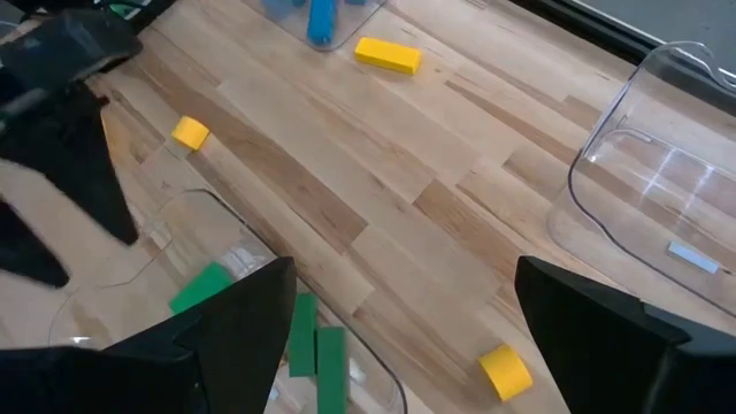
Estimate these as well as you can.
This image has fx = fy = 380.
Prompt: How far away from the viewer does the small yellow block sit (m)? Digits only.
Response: 0.310

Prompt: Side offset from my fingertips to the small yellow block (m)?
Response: right: 0.097

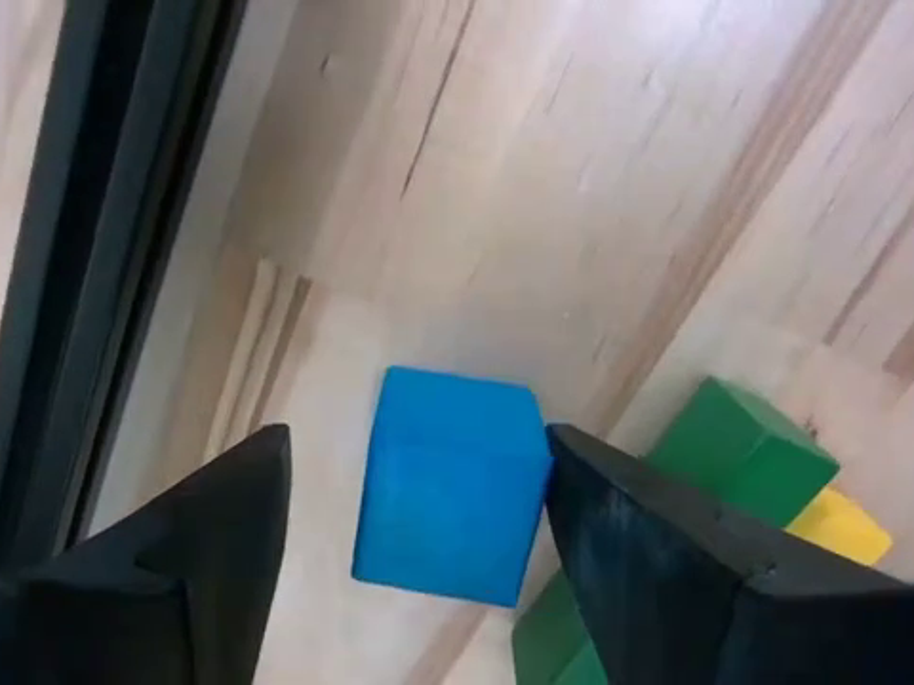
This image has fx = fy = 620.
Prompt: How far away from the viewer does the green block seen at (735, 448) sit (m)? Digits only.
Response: 0.103

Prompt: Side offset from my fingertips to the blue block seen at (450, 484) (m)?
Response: right: 0.003

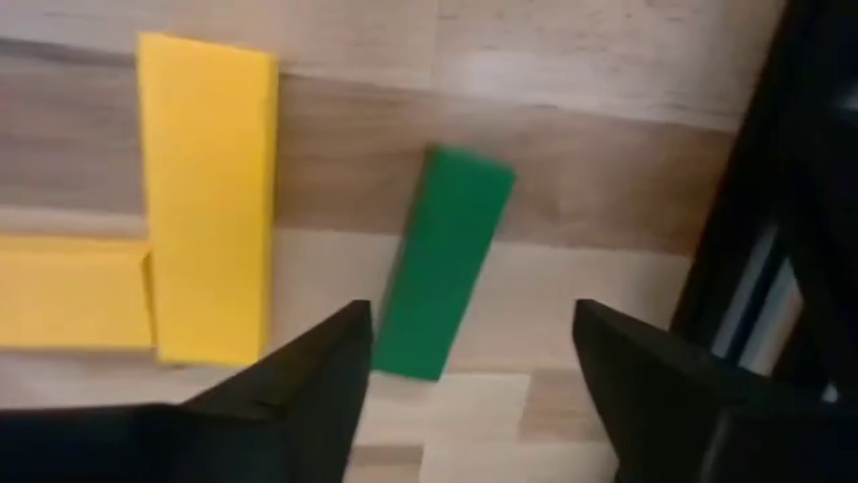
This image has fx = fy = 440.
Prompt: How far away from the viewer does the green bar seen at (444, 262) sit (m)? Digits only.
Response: 0.135

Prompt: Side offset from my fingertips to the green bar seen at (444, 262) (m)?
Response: left: 0.009

